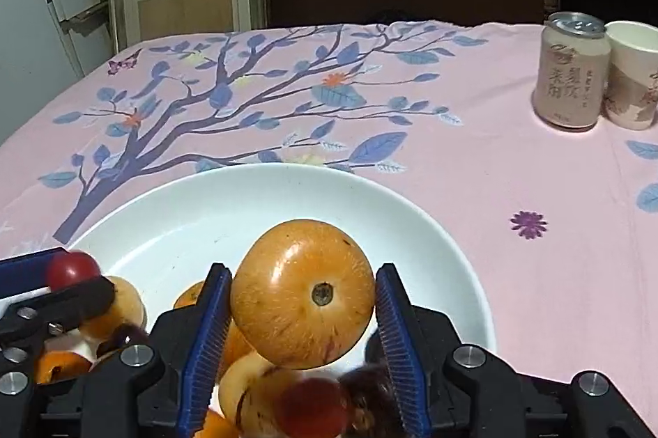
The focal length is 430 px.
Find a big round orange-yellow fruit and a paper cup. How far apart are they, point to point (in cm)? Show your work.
Big round orange-yellow fruit: at (303, 287), depth ≈ 11.1 cm
Paper cup: at (644, 51), depth ≈ 26.1 cm
Gap in the image plane ≈ 30.7 cm
Depth gap = 26.1 − 11.1 = 15.0 cm
Distance = √(gap in the image plane² + depth gap²) = √(30.7² + 15.0²) = 34.2 cm
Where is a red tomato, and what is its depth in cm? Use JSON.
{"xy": [67, 269], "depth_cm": 17.5}
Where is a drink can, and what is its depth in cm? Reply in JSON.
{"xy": [574, 58], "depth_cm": 28.8}
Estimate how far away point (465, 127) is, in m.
0.352
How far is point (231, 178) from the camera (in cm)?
28.7
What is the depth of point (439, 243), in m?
0.215
